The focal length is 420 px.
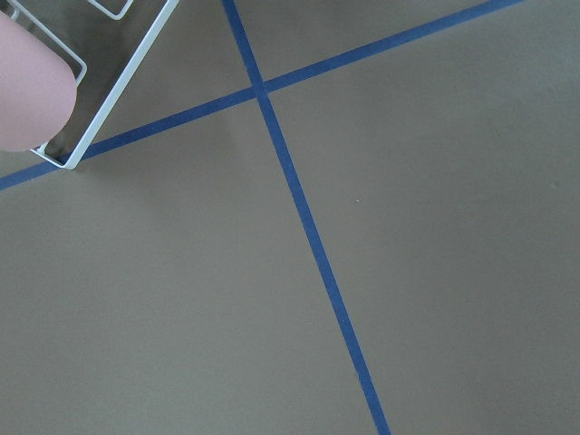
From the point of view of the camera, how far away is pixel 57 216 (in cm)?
35.0

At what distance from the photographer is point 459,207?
35.5cm

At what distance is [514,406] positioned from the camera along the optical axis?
0.359 m

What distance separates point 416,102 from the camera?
35.3cm

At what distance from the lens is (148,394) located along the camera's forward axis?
354 millimetres

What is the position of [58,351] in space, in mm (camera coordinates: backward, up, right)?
(-352, -110, -194)

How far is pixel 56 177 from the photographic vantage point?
35.0 centimetres

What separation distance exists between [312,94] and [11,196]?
0.264 metres

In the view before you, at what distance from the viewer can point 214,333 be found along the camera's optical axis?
1.162 feet

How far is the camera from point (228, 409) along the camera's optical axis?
0.356 m

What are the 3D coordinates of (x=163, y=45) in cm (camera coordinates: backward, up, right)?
(-34.9, 14.4, -10.5)

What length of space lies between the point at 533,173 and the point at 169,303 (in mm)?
325

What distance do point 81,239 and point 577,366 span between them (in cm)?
43.5

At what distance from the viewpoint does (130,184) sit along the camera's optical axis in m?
0.351

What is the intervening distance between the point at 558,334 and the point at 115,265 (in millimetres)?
380

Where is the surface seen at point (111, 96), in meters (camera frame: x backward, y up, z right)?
(-0.343, 0.101, -0.145)

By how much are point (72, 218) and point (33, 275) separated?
2.30 inches

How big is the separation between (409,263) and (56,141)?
12.20 inches
